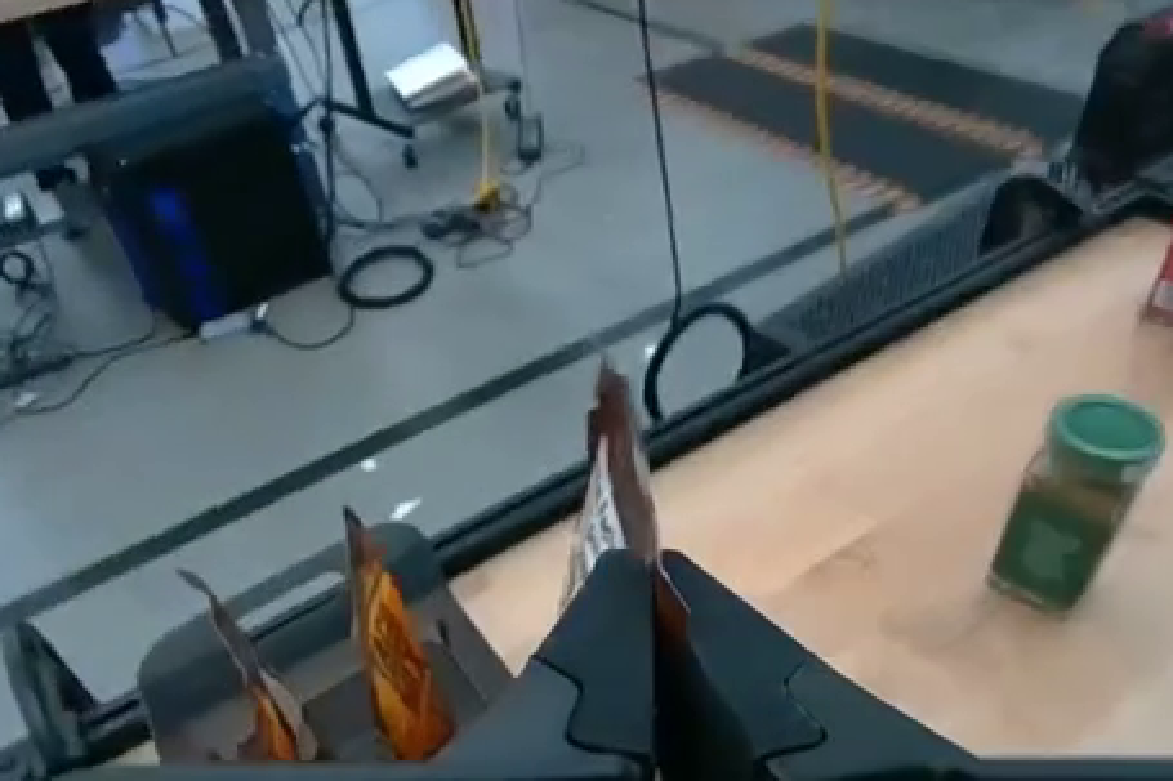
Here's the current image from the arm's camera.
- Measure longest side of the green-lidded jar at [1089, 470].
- 10.9 cm
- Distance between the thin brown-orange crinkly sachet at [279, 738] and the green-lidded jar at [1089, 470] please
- 35.1 cm
